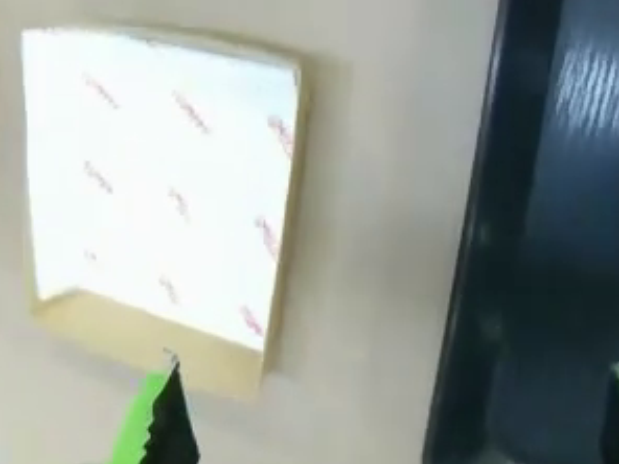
Operator: What depth would a depth sensor at the camera report for the surface at 559,442? Answer in cm. No need to be exact. Use a full sentence.
Robot: The camera sees the surface at 559,442 at a depth of 29cm.
Operator: Has the surface at 371,34 got more than 40cm of space between it and the camera? Write 1 for yes and 0 for no.
Robot: 0
Operator: which one closer to camera, the surface at 586,354 or the surface at 74,343? Use a full sentence.
Robot: Between the surface at 586,354 and the surface at 74,343, the lens is nearest to the surface at 586,354.
